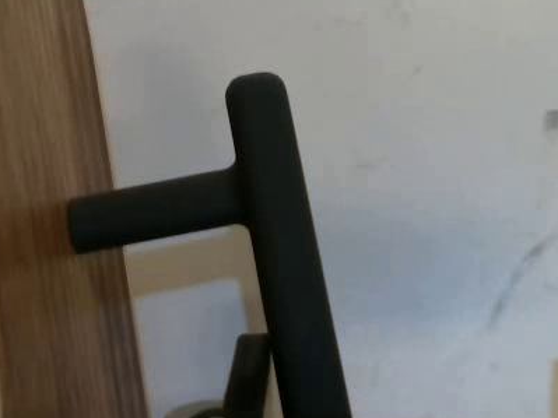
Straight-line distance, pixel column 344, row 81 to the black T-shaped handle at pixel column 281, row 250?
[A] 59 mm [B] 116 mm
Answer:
[B] 116 mm
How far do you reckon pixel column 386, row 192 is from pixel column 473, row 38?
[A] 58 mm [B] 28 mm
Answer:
[A] 58 mm
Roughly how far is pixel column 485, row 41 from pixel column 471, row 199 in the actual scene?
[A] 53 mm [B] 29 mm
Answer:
[A] 53 mm
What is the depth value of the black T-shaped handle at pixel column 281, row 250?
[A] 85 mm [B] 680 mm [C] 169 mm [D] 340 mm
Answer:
[C] 169 mm
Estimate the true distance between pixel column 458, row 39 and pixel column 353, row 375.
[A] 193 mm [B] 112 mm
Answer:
[B] 112 mm
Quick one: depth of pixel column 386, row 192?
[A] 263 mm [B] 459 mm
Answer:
[A] 263 mm
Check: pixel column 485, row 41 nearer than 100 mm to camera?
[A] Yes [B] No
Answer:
[B] No
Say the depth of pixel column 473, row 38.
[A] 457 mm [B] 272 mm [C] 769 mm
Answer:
[B] 272 mm
